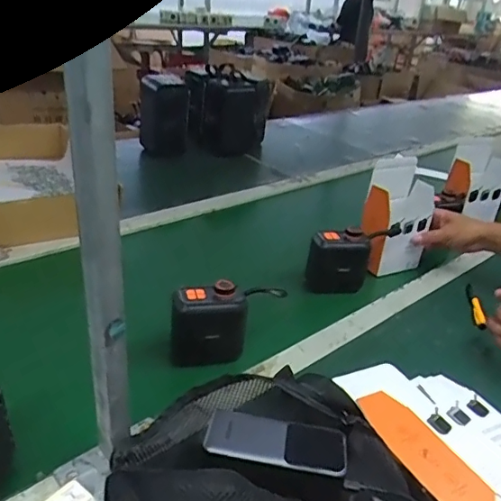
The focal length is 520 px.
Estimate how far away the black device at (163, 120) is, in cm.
128.1
